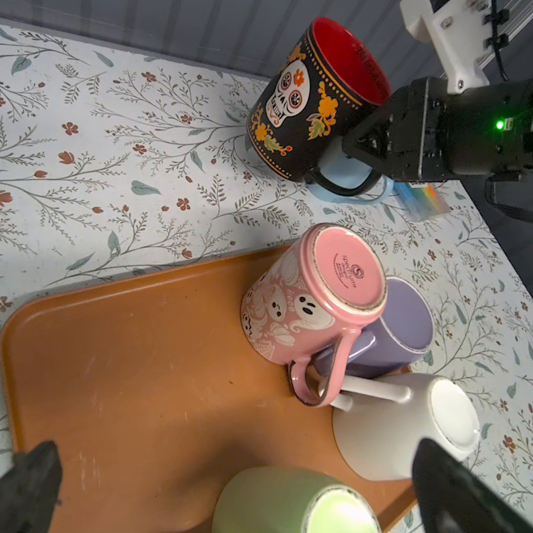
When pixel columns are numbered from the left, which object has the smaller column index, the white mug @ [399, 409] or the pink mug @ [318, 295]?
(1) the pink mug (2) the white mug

1

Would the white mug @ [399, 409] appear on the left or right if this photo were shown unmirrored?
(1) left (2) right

2

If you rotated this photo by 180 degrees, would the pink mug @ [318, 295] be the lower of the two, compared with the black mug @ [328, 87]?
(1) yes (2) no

2

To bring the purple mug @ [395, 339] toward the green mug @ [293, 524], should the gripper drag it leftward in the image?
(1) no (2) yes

2

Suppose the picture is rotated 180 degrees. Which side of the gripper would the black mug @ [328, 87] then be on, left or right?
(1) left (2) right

1

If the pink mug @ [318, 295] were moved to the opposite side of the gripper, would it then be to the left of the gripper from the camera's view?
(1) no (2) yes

2

